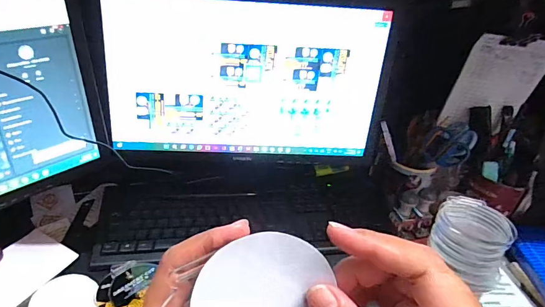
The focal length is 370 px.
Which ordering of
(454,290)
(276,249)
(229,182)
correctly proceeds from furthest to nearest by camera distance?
1. (229,182)
2. (276,249)
3. (454,290)

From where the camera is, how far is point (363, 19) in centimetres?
55.6

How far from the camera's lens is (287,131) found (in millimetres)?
601

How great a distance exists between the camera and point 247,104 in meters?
0.576

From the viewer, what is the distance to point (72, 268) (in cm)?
46.9

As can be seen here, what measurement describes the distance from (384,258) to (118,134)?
19.44 inches

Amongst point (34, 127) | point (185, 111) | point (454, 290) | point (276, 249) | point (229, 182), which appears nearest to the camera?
point (454, 290)

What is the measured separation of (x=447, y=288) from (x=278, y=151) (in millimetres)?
459

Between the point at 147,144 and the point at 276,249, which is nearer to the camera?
the point at 276,249

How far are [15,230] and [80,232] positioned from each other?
104mm

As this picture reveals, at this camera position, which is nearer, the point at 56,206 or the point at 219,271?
the point at 219,271

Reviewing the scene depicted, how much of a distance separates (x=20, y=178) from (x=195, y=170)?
25.2cm

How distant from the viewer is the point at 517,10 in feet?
1.797

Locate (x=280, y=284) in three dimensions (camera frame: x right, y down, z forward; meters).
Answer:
(0.004, 0.066, 0.188)

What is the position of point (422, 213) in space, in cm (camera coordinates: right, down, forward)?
(23.7, 9.5, 61.2)

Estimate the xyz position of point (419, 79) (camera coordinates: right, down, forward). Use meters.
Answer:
(0.250, -0.127, 0.655)

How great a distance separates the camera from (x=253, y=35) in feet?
1.758

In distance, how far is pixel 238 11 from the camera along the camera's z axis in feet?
1.711

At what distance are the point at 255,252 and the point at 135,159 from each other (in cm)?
44.6

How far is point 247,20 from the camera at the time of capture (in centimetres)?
52.6

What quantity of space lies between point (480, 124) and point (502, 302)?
264 millimetres

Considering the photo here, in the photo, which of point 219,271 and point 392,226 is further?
point 392,226

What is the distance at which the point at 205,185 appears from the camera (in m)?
0.613
